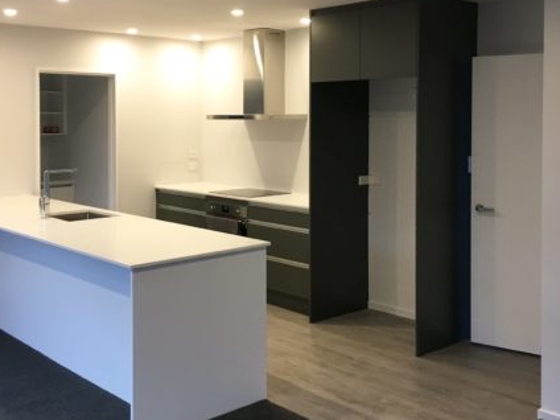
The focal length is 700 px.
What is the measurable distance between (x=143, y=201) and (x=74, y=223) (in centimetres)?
238

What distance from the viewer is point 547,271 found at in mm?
3613

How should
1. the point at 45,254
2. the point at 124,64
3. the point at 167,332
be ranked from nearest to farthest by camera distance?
1. the point at 167,332
2. the point at 45,254
3. the point at 124,64

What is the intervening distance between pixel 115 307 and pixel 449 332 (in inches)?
95.6

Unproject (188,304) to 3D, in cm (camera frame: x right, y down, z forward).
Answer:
(-46, 47, 346)

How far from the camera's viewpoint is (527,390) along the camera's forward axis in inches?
160

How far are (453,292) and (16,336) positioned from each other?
121 inches

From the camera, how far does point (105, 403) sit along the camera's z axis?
376cm

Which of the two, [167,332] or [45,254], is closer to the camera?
[167,332]

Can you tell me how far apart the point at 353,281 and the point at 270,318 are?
0.75 metres

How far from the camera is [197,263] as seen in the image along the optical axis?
3485 millimetres

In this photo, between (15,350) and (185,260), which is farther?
(15,350)

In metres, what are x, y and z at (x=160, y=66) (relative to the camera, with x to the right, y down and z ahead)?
(-1.15, -1.38, 6.68)

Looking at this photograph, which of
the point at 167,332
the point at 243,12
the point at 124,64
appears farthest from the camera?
the point at 124,64

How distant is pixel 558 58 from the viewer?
3475 mm

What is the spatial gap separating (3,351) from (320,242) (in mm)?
2386

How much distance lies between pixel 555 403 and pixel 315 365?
1.45 meters

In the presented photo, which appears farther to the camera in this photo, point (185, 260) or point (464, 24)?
point (464, 24)

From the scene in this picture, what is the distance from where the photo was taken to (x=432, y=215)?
15.4 ft

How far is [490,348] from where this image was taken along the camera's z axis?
482cm

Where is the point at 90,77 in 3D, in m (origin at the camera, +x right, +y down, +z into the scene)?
(-1.95, -1.36, 7.11)

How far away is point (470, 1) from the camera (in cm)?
481

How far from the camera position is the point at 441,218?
188 inches
